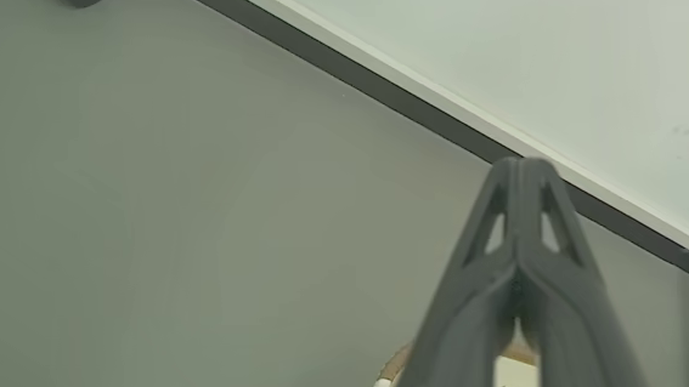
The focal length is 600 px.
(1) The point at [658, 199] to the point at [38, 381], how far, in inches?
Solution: 26.7
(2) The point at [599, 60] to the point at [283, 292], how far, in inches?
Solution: 16.5
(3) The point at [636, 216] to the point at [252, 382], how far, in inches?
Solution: 20.3
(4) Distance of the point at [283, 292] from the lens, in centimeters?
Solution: 60.1
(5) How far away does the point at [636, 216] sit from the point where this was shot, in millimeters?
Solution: 737
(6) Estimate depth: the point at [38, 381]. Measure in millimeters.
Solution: 503
